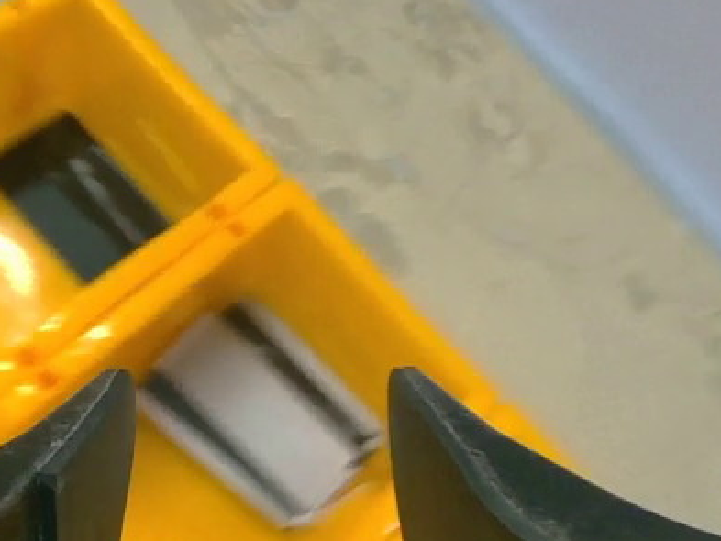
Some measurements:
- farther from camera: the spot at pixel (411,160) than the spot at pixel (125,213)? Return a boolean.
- True
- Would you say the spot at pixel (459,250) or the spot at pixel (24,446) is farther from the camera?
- Between the spot at pixel (24,446) and the spot at pixel (459,250), the one that lies farther from the camera is the spot at pixel (459,250).
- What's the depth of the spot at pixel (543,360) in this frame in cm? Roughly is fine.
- From the viewpoint of this photo, the spot at pixel (543,360) is 42 cm away.
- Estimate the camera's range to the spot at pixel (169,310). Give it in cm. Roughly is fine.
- The z-distance from the camera to the spot at pixel (169,310) is 28 cm.
